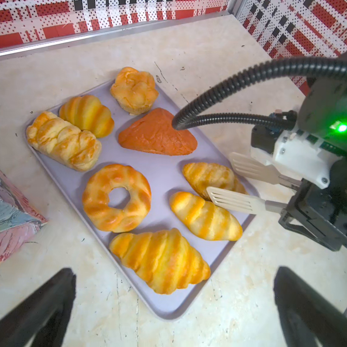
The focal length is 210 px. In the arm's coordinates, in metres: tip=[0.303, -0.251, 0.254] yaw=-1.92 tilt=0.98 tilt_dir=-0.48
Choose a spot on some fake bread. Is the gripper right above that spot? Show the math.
Fake bread: pixel (159, 260)
Spot straight below the gripper: (140, 283)
Gap right in the image ≈ 0.021 m
Gap up in the image ≈ 0.026 m
Image right, in the arm's axes = (cos(yaw), sin(yaw)) = (cos(-1.92), sin(-1.92)) = (-0.342, -0.940)
Image up, in the arm's axes = (-sin(yaw), cos(yaw)) = (0.940, -0.342)
Move = gap right · image right + gap up · image up = 0.021 · (-0.342, -0.940) + 0.026 · (0.940, -0.342) = (0.017, -0.029) m
Goal = tip + move = (0.303, -0.251) + (0.017, -0.029) = (0.320, -0.280) m
Length of the move = √(0.017² + (-0.029)²) = 0.034 m
Lined up (within 0.02 m)? 0.034 ≥ 0.02, so no
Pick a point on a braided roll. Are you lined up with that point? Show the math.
Braided roll: pixel (63, 141)
Spot straight below the gripper: (140, 283)
Gap right in the image ≈ -0.132 m
Gap up in the image ≈ 0.180 m
Image right, in the arm's axes = (cos(yaw), sin(yaw)) = (cos(-1.92), sin(-1.92)) = (-0.342, -0.940)
Image up, in the arm's axes = (-sin(yaw), cos(yaw)) = (0.940, -0.342)
Move = gap right · image right + gap up · image up = -0.132 · (-0.342, -0.940) + 0.180 · (0.940, -0.342) = (0.214, 0.063) m
Goal = tip + move = (0.303, -0.251) + (0.214, 0.063) = (0.517, -0.188) m
Length of the move = √(0.214² + 0.063²) = 0.223 m
Lined up (within 0.02 m)? 0.223 ≥ 0.02, so no
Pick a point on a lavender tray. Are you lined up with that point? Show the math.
Lavender tray: pixel (163, 172)
Spot straight below the gripper: (140, 283)
Gap right in the image ≈ 0.029 m
Gap up in the image ≈ 0.169 m
Image right, in the arm's axes = (cos(yaw), sin(yaw)) = (cos(-1.92), sin(-1.92)) = (-0.342, -0.940)
Image up, in the arm's axes = (-sin(yaw), cos(yaw)) = (0.940, -0.342)
Move = gap right · image right + gap up · image up = 0.029 · (-0.342, -0.940) + 0.169 · (0.940, -0.342) = (0.149, -0.085) m
Goal = tip + move = (0.303, -0.251) + (0.149, -0.085) = (0.452, -0.336) m
Length of the move = √(0.149² + (-0.085)²) = 0.172 m
Lined up (within 0.02 m)? 0.172 ≥ 0.02, so no
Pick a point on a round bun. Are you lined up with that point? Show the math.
Round bun: pixel (134, 90)
Spot straight below the gripper: (140, 283)
Gap right in the image ≈ -0.036 m
Gap up in the image ≈ 0.294 m
Image right, in the arm's axes = (cos(yaw), sin(yaw)) = (cos(-1.92), sin(-1.92)) = (-0.342, -0.940)
Image up, in the arm's axes = (-sin(yaw), cos(yaw)) = (0.940, -0.342)
Move = gap right · image right + gap up · image up = -0.036 · (-0.342, -0.940) + 0.294 · (0.940, -0.342) = (0.289, -0.067) m
Goal = tip + move = (0.303, -0.251) + (0.289, -0.067) = (0.592, -0.318) m
Length of the move = √(0.289² + (-0.067)²) = 0.297 m
Lined up (within 0.02 m)? 0.297 ≥ 0.02, so no
